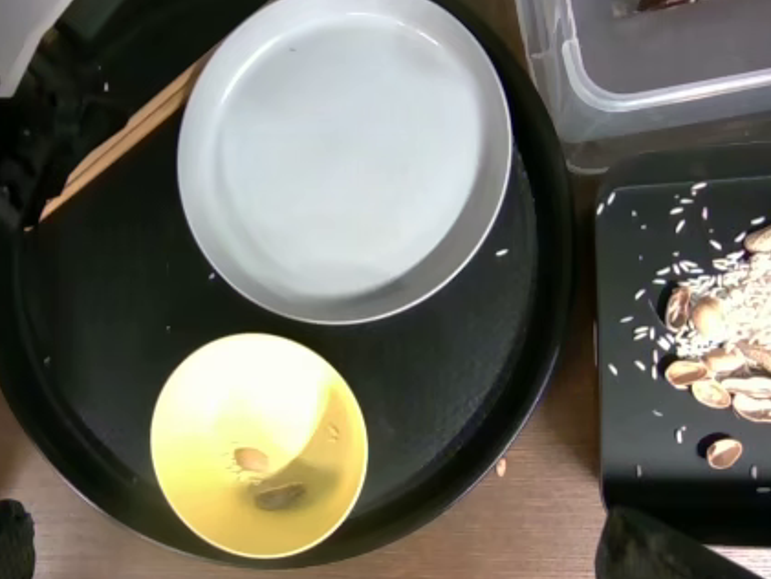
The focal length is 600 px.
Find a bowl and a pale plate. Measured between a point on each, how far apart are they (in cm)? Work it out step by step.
Bowl: pixel (257, 429), depth ≈ 34.3 cm
Pale plate: pixel (347, 136), depth ≈ 34.9 cm
Gap across the image ≈ 17.8 cm
Depth gap = 34.9 − 34.3 = 0.6 cm
Distance = √(gap across the image² + depth gap²) = √(17.8² + 0.6²) = 17.8 cm
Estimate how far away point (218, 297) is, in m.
0.371
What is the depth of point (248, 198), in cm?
36.2
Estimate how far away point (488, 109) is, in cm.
31.9
